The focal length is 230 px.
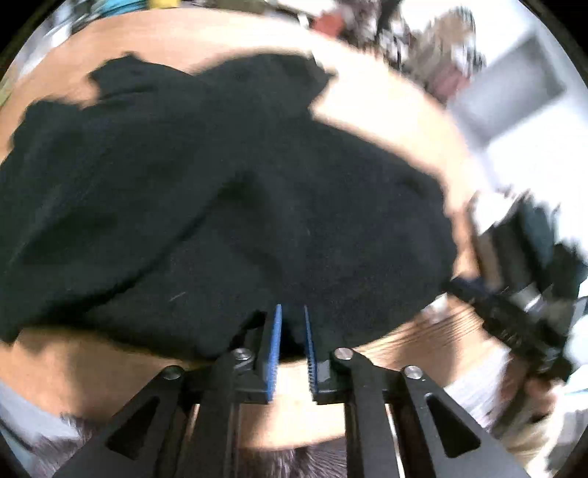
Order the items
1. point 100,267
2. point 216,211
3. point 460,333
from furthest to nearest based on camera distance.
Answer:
point 460,333 > point 216,211 > point 100,267

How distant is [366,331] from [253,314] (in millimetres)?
91

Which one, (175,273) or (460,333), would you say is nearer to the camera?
(175,273)

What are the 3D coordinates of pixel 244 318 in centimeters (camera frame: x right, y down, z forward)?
(-2.6, 3.7, 12.3)

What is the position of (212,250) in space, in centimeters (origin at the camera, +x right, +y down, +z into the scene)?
(-4.6, -0.1, 12.7)

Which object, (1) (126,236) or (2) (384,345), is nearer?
(1) (126,236)

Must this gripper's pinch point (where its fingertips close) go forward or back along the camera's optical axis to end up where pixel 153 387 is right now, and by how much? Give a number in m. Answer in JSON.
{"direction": "back", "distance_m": 0.074}

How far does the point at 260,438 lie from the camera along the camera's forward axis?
111 millimetres

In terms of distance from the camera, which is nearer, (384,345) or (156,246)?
(156,246)

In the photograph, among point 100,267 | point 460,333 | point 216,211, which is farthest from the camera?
point 460,333

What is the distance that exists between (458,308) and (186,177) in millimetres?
315

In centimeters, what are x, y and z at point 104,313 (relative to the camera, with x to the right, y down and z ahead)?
(-10.6, 3.5, 9.3)

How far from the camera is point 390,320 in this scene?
0.17 metres

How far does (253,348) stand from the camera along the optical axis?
85 mm

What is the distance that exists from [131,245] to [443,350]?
300mm

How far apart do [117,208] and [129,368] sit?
0.10m

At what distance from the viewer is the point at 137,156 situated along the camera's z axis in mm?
112

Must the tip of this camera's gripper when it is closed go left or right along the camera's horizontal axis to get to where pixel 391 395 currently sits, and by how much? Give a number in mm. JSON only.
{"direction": "right", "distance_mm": 35}

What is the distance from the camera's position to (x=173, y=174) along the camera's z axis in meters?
0.12

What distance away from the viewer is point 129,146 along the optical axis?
11.0 cm

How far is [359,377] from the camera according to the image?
0.208 ft

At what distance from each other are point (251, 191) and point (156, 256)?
0.235ft

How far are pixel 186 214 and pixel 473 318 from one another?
1.171ft

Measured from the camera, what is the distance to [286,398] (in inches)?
5.04

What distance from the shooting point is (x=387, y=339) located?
6.75 inches

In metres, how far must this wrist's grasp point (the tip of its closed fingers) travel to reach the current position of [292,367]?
0.04

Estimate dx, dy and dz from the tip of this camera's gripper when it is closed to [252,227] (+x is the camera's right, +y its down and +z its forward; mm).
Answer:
(-23, -50, 5)
